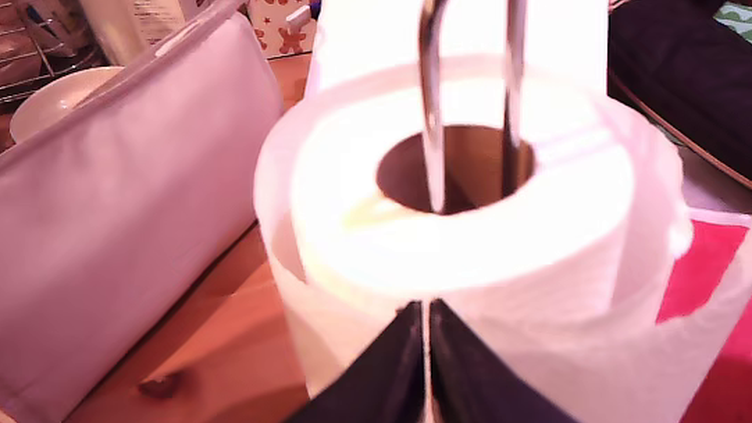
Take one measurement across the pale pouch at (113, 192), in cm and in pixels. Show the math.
True size ≈ 12.9 cm
Edge pixels: (47, 128), (199, 275)
Size in pixels = √((199 - 47)² + (275 - 128)²) = 211 px
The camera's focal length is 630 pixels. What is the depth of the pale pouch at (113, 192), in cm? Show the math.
Depth = focal length · true size / size in pixels = 630 · 12.9 / 211 = 38.5 cm
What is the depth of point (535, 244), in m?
0.15
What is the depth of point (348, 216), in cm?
16.5
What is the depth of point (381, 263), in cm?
15.2
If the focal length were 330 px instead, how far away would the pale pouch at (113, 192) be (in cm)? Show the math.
Depth = focal length · true size / size in pixels = 330 · 12.9 / 211 = 20.2 cm
